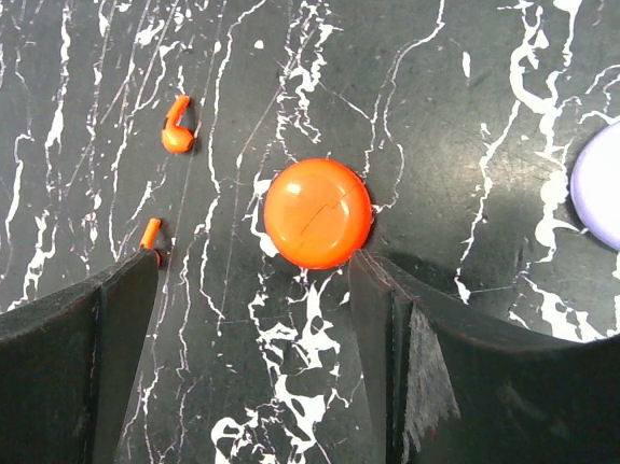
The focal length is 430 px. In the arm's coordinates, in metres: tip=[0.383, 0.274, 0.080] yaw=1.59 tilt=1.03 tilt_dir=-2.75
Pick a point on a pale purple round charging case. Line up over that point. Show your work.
Pale purple round charging case: pixel (594, 186)
Going straight down, the gripper lands at: (302, 252)
Error right in the image ≈ 0.104 m
Error up in the image ≈ 0.024 m
Image right, in the arm's axes = (cos(yaw), sin(yaw)) = (cos(1.59), sin(1.59)) = (-0.019, 1.000)
Image up, in the arm's axes = (-sin(yaw), cos(yaw)) = (-1.000, -0.019)
Move = error right * image right + error up * image up = 0.104 * (-0.019, 1.000) + 0.024 * (-1.000, -0.019) = (-0.026, 0.104) m
Goal = tip + move = (0.383, 0.274) + (-0.026, 0.104) = (0.357, 0.378) m
Length of the move = sqrt((-0.026)^2 + 0.104^2) = 0.107 m
Lined up before the move (within 0.02 m)? 0.107 >= 0.02, so no
